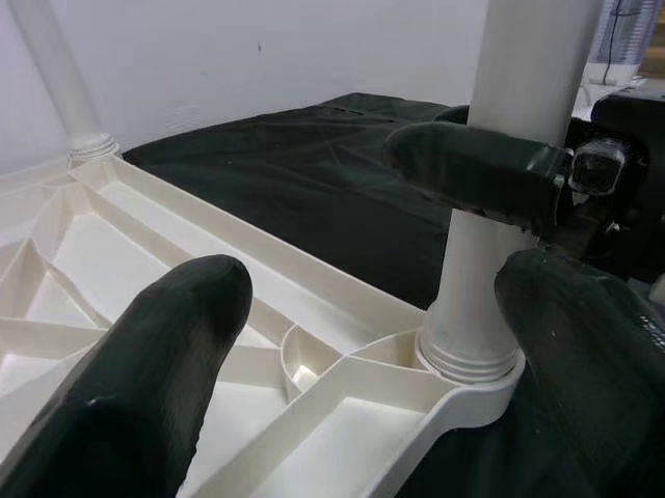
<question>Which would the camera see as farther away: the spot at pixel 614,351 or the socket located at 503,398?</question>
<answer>The farther one is the socket located at 503,398.</answer>
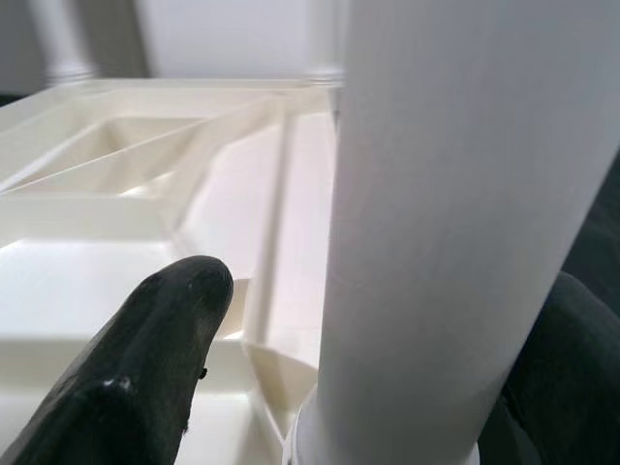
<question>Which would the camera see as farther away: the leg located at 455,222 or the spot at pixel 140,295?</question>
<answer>The farther one is the spot at pixel 140,295.</answer>
